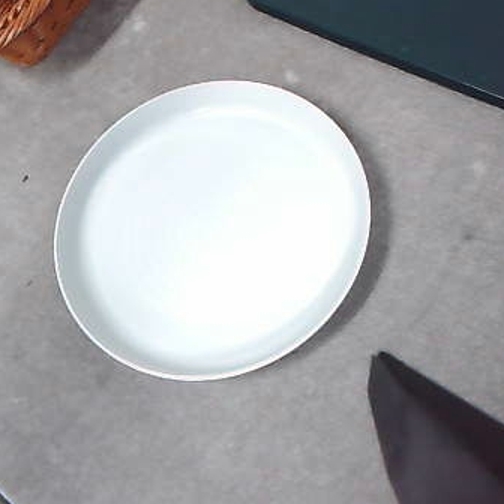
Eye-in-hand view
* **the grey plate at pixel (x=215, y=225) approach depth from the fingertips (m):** 0.265
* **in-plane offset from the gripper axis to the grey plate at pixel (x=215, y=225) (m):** 0.024 right; 0.079 down
